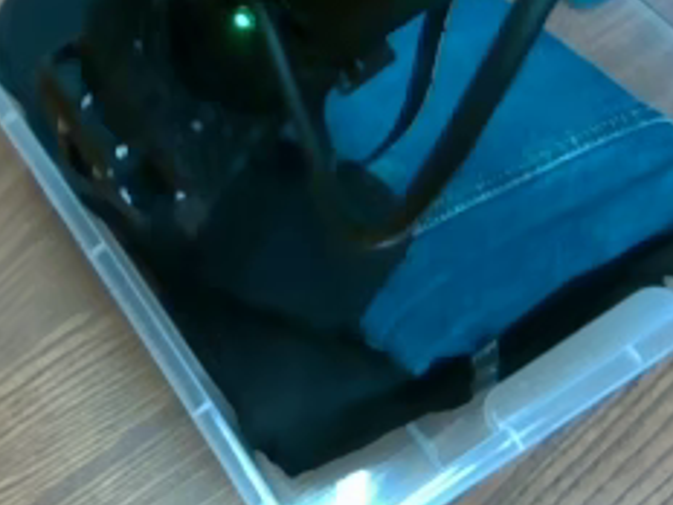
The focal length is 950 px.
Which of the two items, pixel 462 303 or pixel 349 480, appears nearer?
pixel 462 303

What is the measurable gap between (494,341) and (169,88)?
0.601ft

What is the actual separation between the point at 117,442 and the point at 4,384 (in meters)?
0.073

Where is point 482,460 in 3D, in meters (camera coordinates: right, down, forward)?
(0.047, 0.070, 0.332)

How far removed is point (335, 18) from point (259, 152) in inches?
3.16

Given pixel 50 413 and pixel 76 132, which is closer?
pixel 76 132

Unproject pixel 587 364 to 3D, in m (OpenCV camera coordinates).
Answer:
(0.084, 0.039, 0.350)

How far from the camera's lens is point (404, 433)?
462 millimetres

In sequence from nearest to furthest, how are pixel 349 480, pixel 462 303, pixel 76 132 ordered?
pixel 76 132 → pixel 462 303 → pixel 349 480

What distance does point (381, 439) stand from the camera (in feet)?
1.515

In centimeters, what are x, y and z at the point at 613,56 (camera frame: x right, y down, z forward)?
(12.5, -9.1, 48.3)

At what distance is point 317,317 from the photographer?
1.292ft

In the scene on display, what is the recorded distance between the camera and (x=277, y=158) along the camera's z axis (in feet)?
1.220

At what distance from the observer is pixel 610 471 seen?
0.468 meters

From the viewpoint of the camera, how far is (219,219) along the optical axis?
384 millimetres

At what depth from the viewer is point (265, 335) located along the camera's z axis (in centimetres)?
41.8

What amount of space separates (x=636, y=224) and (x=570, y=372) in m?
0.087

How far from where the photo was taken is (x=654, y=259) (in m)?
0.435

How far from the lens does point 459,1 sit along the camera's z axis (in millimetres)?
474

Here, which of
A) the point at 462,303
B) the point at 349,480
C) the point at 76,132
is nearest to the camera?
the point at 76,132

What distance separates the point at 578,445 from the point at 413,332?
13.7 centimetres

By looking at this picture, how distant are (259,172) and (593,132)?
0.482 ft
